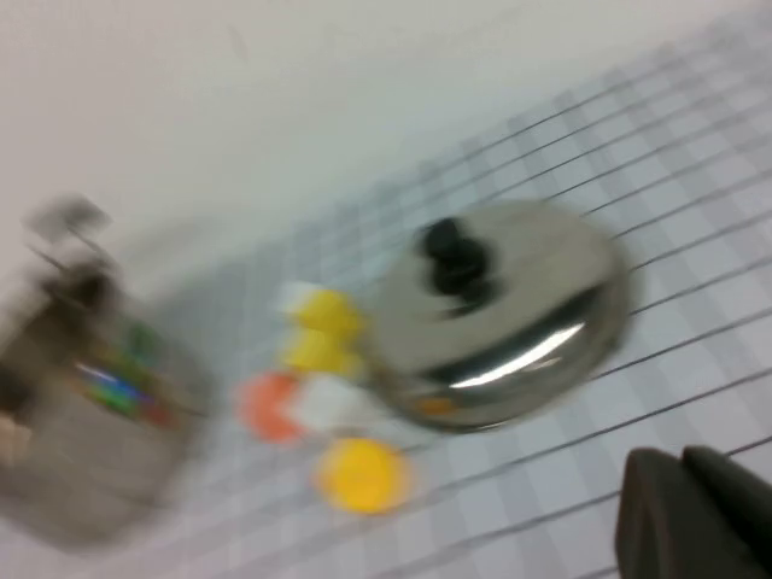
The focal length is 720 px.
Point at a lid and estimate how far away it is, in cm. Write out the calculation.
Location: (502, 306)
Edge pixels: (370, 356), (625, 268)
Size in the image = √((625 − 370)² + (356 − 268)²) = 270 px
Physical size ≈ 19.5 cm
Depth = focal length × physical size / size in the image = 720 × 19.5 / 270 = 52.0 cm
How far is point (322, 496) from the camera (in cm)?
50.2
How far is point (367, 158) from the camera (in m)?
0.777
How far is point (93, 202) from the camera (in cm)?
78.9
